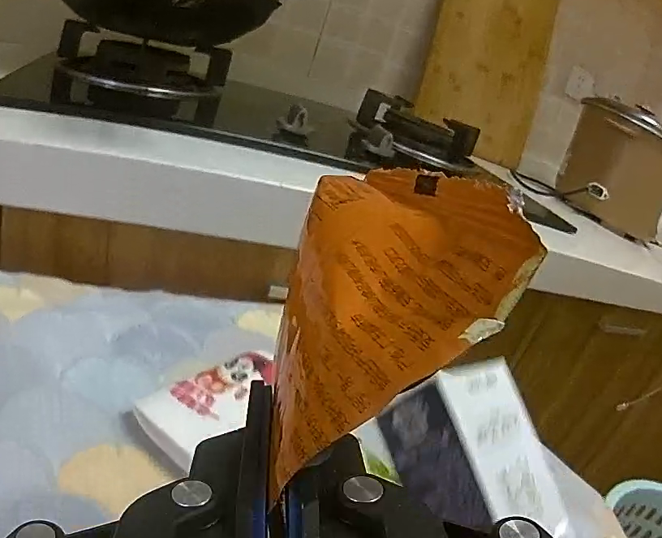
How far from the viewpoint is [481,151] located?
1.041 m

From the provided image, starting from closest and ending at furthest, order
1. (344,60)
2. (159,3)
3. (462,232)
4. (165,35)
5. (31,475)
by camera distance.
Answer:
(462,232), (31,475), (159,3), (165,35), (344,60)

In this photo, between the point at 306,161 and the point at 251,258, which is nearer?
the point at 251,258

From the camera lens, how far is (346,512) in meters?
0.078

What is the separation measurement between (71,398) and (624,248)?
833 mm

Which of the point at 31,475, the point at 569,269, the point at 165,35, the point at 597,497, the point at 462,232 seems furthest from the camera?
the point at 569,269

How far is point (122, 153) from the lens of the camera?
319 millimetres

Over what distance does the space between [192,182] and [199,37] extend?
275 millimetres

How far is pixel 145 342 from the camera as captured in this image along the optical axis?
0.309 meters

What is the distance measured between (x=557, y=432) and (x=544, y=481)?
2.288 feet

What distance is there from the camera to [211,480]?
0.085 meters

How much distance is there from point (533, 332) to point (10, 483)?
57.9 centimetres

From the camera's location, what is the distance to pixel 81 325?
29.8cm

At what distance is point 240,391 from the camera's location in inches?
10.15

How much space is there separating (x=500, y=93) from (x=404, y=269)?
3.510 feet

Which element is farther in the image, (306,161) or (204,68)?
(204,68)

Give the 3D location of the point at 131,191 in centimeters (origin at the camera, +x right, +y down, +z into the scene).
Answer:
(-14.1, -5.5, 33.2)

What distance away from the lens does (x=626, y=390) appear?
2.630ft

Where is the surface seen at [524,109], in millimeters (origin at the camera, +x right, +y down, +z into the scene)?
(449, -362, 1044)

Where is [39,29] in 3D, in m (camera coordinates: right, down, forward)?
(-0.503, -0.428, 0.695)

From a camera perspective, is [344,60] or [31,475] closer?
[31,475]

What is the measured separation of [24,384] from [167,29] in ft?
1.347

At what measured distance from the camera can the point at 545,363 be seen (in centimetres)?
64.5
